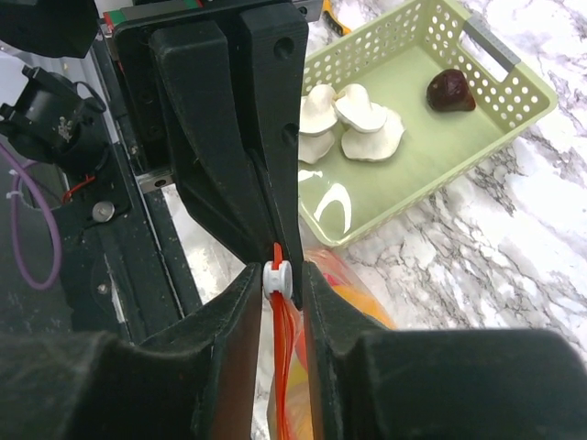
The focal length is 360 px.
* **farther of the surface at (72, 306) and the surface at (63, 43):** surface at (72, 306)
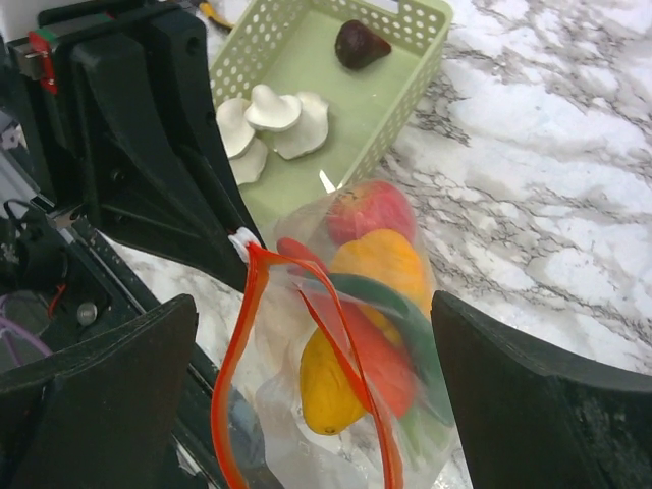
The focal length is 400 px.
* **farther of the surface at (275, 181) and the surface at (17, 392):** surface at (275, 181)
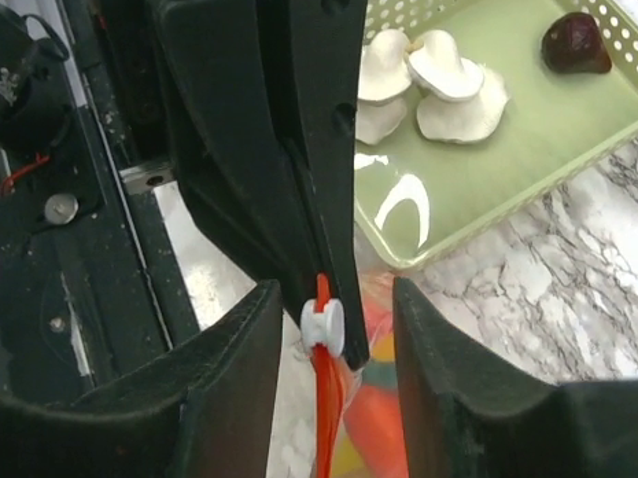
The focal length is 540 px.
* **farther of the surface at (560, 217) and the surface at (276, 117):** surface at (560, 217)
